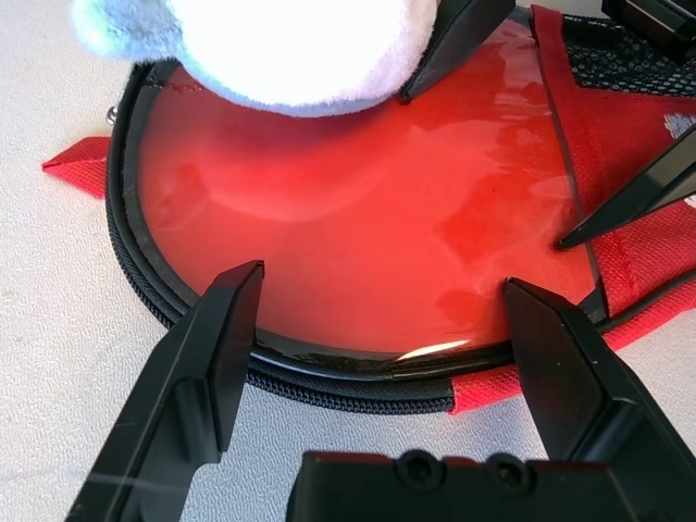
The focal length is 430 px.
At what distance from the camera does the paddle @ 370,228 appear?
14.8 cm.

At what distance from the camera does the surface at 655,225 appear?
14.7 cm.

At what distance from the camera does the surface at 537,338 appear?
10.4 cm.

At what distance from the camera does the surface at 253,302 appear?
11.5 cm.

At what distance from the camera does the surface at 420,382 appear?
12.7 cm.

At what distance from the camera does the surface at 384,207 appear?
15.1 cm.

